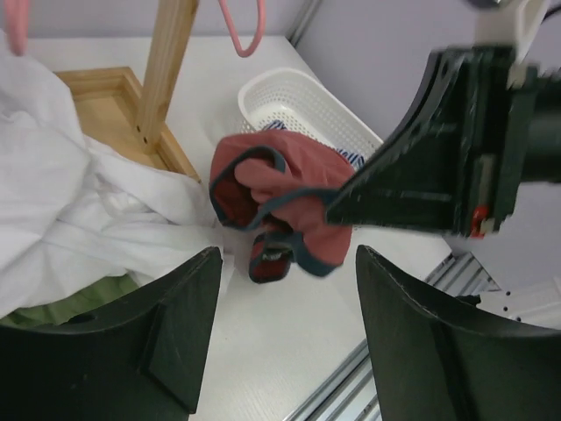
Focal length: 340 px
depth order the spot at pixel [296, 126] vs the spot at pixel [178, 146] - farther: The spot at pixel [296, 126]
the spot at pixel [122, 53] depth (from camera): 63cm
the spot at pixel [330, 339] z-depth: 53cm
depth to the spot at pixel [241, 303]: 49cm
nearer item, the spot at pixel [375, 259] vs the spot at pixel [116, 396]: The spot at pixel [116, 396]
